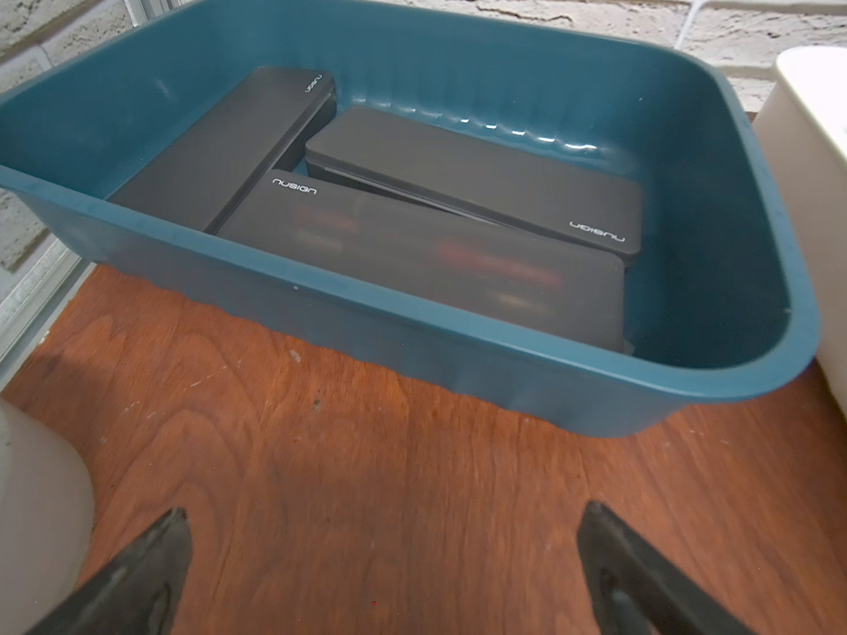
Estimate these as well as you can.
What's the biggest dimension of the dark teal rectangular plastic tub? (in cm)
35.2

